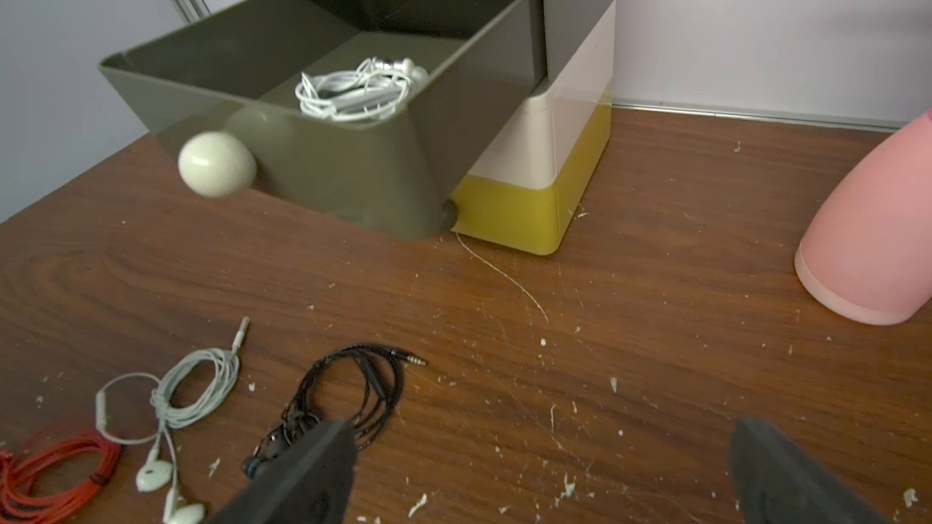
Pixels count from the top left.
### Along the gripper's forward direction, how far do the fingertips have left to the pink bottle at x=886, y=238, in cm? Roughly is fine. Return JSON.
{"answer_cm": 16}

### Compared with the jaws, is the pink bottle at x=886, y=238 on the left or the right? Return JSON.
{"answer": "right"}

